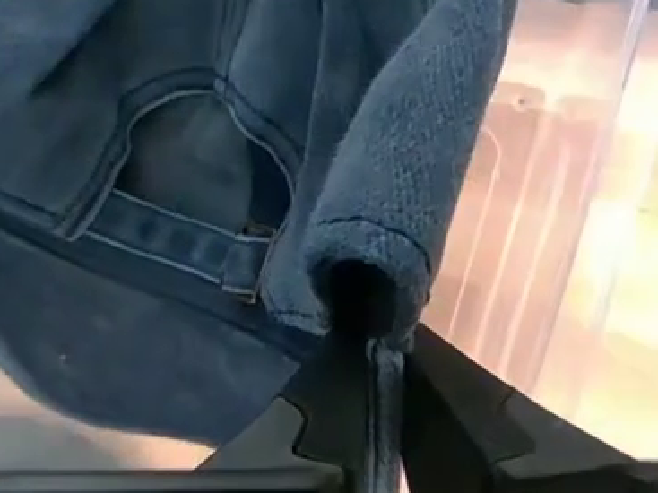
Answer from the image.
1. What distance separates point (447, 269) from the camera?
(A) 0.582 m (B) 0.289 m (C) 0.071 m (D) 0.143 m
(B)
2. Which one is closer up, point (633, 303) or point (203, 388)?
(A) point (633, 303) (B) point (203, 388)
(B)
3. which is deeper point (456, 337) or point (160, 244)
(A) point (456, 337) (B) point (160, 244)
(A)
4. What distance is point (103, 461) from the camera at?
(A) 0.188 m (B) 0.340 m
(B)
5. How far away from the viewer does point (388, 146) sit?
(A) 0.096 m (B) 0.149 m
(A)
